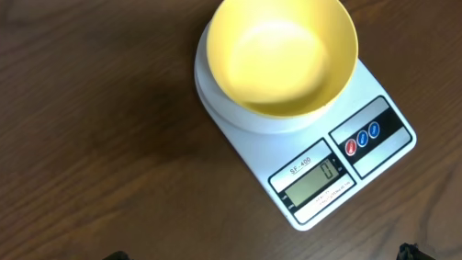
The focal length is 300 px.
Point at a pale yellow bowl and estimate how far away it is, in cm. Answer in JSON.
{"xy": [283, 39], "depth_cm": 28.0}
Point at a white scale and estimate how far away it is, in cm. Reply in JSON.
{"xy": [313, 163], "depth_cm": 28.3}
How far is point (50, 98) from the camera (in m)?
0.311
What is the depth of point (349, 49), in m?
0.239
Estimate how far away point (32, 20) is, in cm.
32.4
